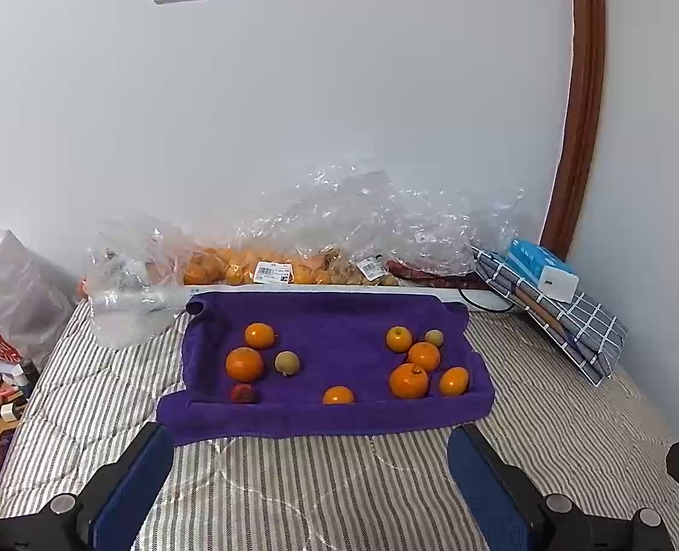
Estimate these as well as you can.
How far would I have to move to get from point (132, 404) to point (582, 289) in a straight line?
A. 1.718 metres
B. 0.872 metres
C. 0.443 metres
B
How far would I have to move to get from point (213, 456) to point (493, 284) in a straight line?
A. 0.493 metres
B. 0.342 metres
A
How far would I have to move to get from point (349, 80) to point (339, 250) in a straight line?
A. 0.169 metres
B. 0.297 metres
B
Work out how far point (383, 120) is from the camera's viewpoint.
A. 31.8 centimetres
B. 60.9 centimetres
B
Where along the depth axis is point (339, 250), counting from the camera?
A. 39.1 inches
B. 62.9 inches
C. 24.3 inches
C
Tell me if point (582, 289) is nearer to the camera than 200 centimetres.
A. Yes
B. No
A
